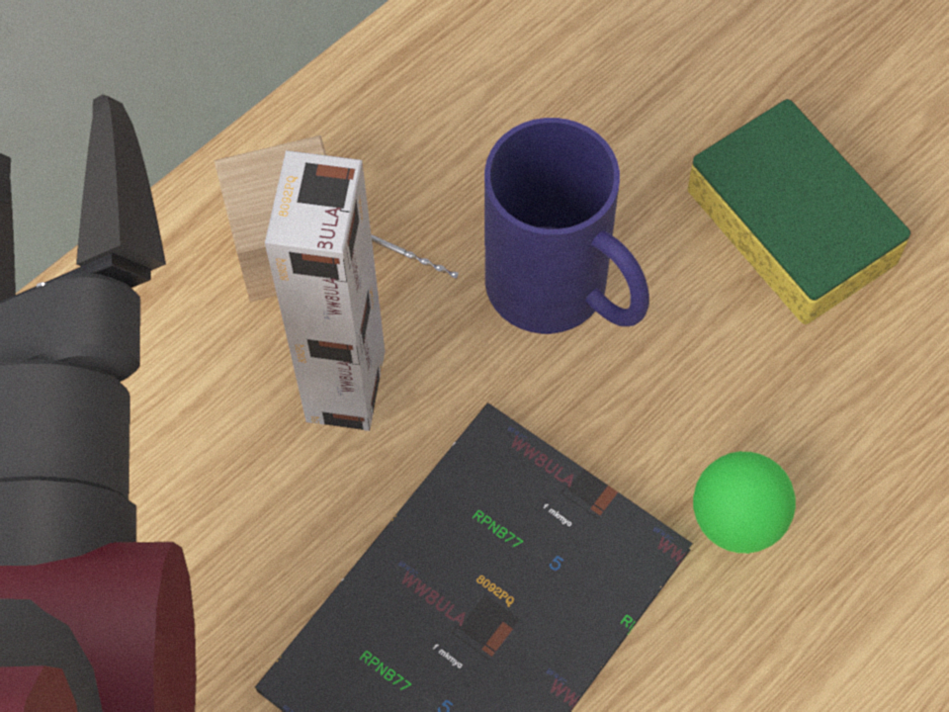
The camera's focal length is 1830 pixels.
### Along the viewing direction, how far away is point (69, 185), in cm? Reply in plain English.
Point (69, 185) sits about 166.2 cm away.

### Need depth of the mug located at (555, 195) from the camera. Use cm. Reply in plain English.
Approximately 100.8 cm.

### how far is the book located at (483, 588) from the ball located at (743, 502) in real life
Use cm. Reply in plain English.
I get 14.1 cm.

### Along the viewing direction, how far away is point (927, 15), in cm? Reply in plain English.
Estimated at 110.6 cm.

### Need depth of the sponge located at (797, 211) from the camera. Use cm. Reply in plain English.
Depth: 100.8 cm.

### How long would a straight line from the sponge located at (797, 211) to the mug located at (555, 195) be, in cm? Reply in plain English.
Looks like 13.4 cm.

